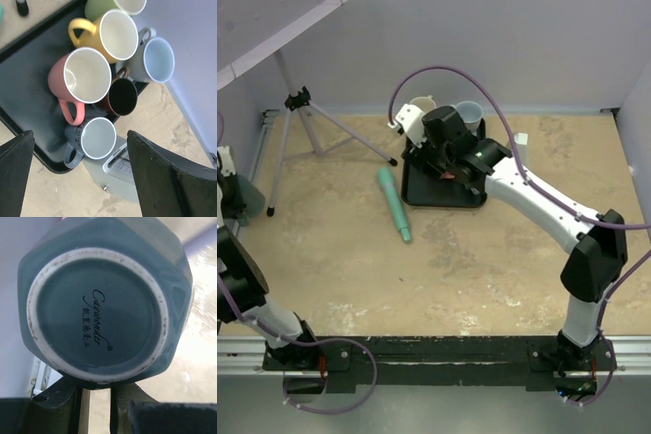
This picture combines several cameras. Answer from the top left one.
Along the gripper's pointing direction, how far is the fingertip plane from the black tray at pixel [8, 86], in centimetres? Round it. approximately 18 cm
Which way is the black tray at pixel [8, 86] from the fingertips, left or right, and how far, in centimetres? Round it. left by 12 cm
